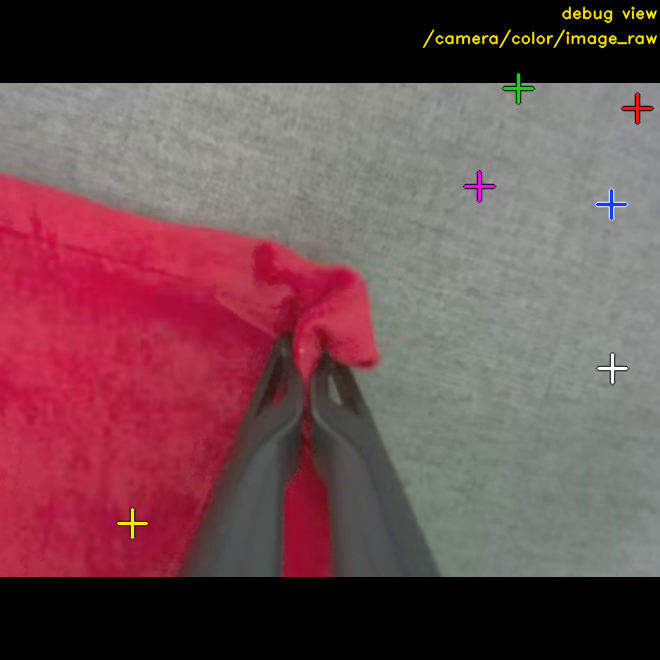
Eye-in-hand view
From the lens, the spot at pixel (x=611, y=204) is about 4.4 inches away.
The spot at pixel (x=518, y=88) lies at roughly 4.1 inches from the camera.
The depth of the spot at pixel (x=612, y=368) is 4.6 inches.
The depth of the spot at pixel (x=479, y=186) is 4.1 inches.
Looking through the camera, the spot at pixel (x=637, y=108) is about 4.3 inches away.
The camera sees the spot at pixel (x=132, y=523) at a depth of 3.6 inches.
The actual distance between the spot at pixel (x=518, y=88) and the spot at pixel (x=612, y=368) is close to 2.8 inches.
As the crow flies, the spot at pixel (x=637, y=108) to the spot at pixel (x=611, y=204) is 1.0 inches.
